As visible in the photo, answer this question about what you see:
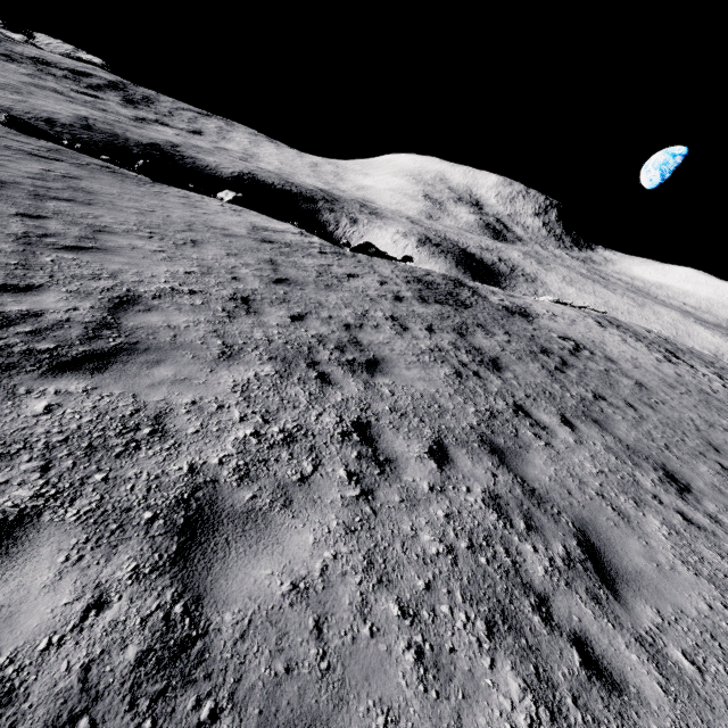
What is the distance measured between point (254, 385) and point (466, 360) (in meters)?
5.74

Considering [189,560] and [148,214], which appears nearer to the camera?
[189,560]

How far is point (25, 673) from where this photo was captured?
164 cm

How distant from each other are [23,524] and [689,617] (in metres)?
5.63

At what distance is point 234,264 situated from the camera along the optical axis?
30.2 feet

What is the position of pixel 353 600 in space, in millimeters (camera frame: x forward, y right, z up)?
(2490, -74, -1615)

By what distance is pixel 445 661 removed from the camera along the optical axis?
7.70 feet

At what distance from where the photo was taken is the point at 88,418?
10.4 feet

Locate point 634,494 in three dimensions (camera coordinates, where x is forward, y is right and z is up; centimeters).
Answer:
(562, 417, -201)

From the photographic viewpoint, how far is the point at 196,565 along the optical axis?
7.63ft

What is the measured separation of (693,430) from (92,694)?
1298 centimetres

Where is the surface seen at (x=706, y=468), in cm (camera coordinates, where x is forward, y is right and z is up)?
(770, 725, -220)

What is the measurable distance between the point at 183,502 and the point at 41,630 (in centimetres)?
100

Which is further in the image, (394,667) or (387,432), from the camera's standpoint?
(387,432)

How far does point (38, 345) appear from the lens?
12.6 ft

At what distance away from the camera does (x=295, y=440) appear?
3.84 meters

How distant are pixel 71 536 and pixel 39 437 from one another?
1.04m

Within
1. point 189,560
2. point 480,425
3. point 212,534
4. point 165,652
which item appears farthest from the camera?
point 480,425

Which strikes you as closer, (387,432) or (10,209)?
(387,432)

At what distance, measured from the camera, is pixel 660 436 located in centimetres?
854

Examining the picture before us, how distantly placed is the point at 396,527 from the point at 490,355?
7.43 m

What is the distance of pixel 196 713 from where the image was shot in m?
1.71

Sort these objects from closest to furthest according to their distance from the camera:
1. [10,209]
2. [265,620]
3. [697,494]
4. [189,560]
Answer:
[265,620], [189,560], [697,494], [10,209]
